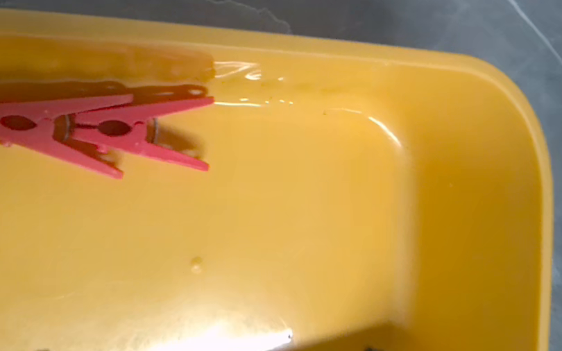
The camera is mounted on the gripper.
1. What's the depth of the storage box at (120, 257) in this frame (cm)?
18.4
2. Compute the depth of pixel (351, 245) in camera coordinates. Answer in cm.
23.5
3. Quick one: depth of pixel (393, 195) (cm)?
24.3
